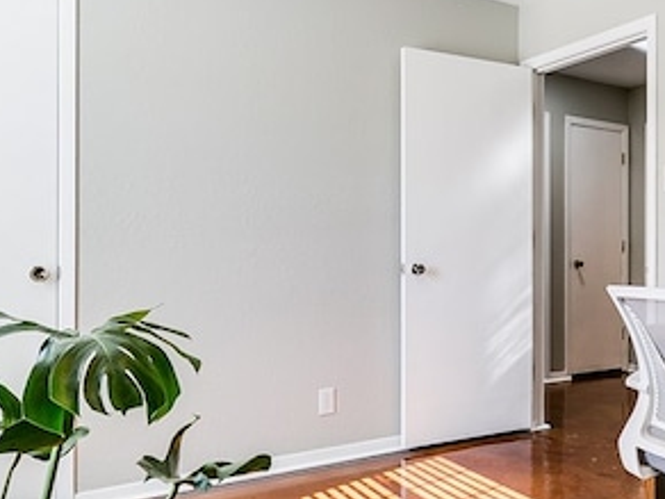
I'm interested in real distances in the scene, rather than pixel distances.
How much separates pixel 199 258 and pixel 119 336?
2.07m

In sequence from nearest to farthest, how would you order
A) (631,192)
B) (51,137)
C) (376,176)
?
(51,137), (376,176), (631,192)

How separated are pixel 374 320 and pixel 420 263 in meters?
0.37

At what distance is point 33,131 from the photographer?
9.29 ft

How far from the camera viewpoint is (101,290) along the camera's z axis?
2.92 metres

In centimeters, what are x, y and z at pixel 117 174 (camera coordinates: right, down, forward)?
(-86, -31, 295)

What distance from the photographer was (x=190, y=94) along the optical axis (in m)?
3.08

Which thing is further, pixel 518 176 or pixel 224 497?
pixel 518 176

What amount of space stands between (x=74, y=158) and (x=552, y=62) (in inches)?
96.6

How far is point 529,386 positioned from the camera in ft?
12.3

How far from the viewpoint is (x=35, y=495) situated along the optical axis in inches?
115

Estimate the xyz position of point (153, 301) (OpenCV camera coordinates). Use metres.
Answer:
(-0.74, 0.22, 3.02)

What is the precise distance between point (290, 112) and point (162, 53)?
602mm

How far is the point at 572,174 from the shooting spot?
5.32m

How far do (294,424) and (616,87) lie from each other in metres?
4.10

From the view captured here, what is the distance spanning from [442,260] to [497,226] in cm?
39

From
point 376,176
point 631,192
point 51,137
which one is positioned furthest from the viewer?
point 631,192

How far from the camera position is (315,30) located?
334cm

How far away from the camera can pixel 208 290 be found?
3.10 m

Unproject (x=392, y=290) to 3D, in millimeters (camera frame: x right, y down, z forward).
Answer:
(322, 212, 3505)

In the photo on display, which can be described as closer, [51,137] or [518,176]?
[51,137]

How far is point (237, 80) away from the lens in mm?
3171
